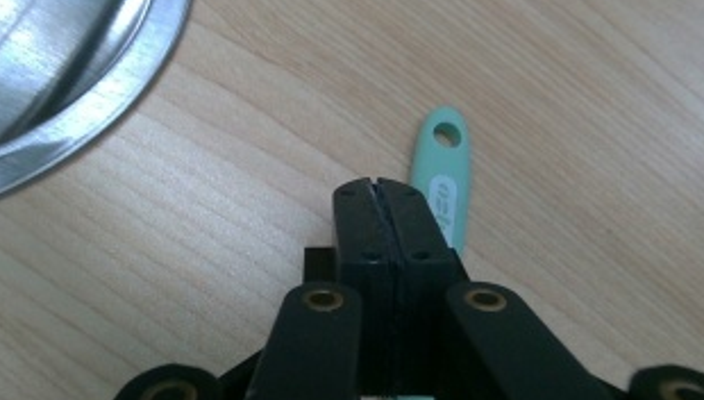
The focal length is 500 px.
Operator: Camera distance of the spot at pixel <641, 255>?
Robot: ~137 millimeters
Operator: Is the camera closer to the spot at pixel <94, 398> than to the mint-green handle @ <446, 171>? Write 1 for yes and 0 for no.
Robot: 1
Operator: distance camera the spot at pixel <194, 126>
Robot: ~124 millimeters
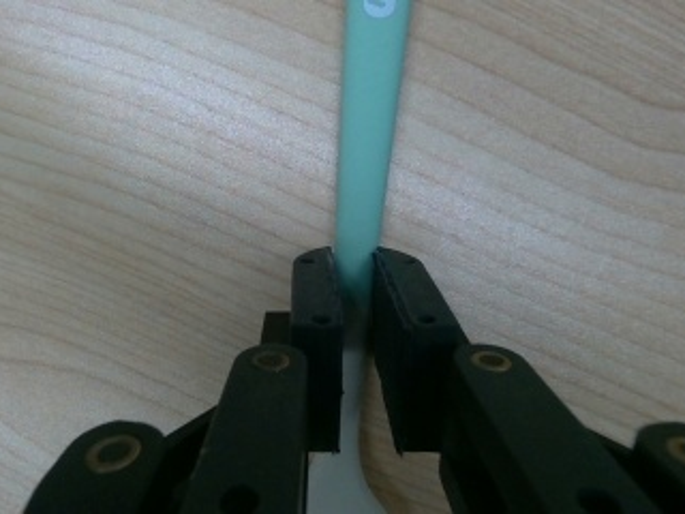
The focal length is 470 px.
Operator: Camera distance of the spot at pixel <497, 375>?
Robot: ~68 millimeters
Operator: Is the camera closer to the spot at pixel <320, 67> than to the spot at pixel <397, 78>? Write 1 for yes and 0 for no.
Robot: 0
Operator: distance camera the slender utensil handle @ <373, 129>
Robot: ~88 millimeters
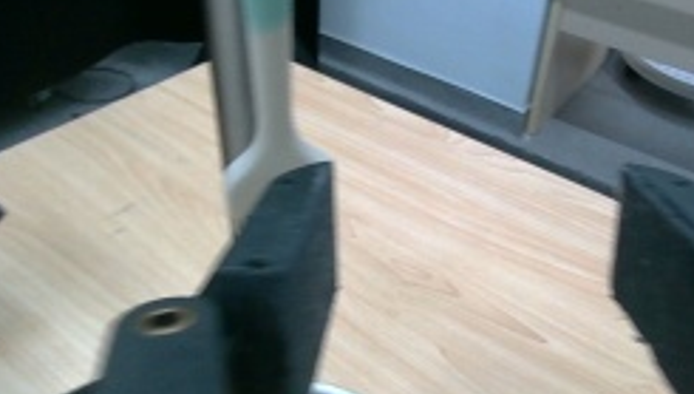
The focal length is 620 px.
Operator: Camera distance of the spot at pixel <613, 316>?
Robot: ~440 millimeters
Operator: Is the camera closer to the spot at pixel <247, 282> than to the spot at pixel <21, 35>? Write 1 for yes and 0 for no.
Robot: 1
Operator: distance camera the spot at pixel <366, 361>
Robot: ~415 millimeters
